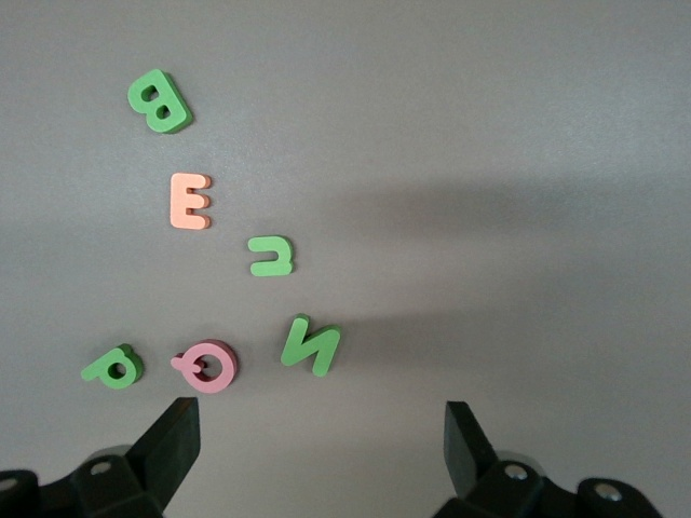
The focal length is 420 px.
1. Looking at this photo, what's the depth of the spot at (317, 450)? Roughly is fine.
about 27 cm
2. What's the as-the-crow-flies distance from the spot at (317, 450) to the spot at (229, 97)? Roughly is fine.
about 22 cm
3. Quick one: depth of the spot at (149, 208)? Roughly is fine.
about 24 cm
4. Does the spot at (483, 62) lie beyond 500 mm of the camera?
no
